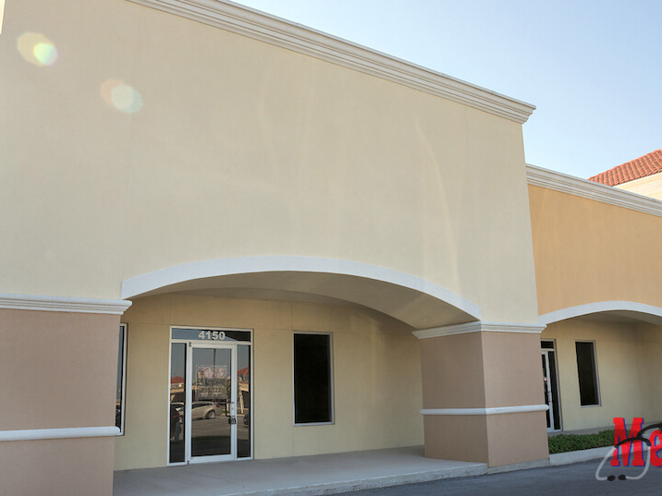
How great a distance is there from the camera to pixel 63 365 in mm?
8847

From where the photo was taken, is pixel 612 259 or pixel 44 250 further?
pixel 612 259

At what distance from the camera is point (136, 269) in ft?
31.3

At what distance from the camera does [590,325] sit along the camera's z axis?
20523 millimetres

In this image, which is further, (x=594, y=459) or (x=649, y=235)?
(x=649, y=235)

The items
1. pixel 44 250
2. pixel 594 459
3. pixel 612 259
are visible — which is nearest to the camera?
pixel 44 250

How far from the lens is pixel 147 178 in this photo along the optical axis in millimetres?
9872

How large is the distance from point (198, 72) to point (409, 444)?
991cm

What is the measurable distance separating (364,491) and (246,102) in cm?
631

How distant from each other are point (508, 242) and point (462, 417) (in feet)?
11.6

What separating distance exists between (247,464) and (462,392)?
429 cm

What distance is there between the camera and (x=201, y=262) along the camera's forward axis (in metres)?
9.97

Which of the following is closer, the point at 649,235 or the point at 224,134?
the point at 224,134

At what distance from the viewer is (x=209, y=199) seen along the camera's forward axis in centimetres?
1025

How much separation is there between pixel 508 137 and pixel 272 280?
6.00 metres

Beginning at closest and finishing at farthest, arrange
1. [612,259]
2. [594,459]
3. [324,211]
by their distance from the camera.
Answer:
[324,211]
[594,459]
[612,259]

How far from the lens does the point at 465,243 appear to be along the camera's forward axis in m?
12.9

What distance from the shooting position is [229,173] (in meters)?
10.5

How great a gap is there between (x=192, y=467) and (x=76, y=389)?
4.54m

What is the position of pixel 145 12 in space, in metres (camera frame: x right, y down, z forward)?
(-2.72, -3.47, 10.37)

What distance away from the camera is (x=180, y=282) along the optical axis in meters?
9.74

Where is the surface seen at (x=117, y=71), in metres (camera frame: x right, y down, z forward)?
(-3.00, -2.50, 9.99)

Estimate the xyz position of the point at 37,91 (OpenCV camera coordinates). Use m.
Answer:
(-3.84, -2.05, 9.36)
